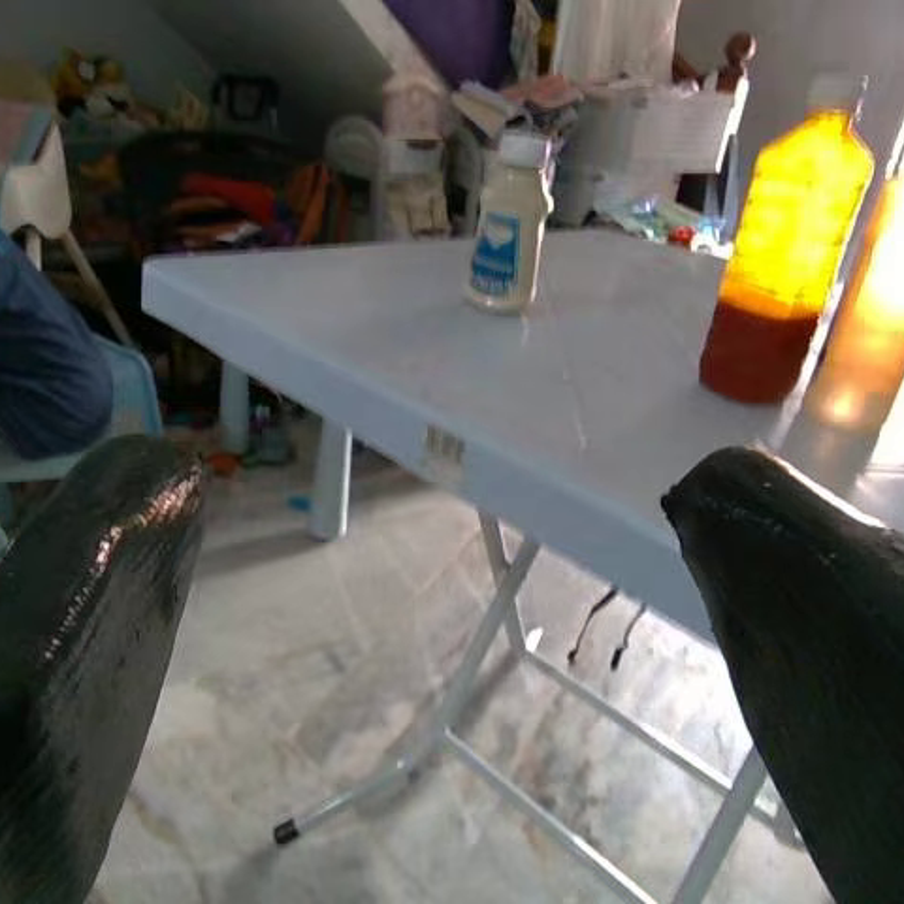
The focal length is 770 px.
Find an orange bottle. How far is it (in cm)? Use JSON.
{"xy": [782, 236], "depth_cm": 47.4}
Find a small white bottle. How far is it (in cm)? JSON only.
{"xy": [509, 219], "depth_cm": 61.4}
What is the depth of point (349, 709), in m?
1.222
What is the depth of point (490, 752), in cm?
116.5
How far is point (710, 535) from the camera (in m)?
0.094
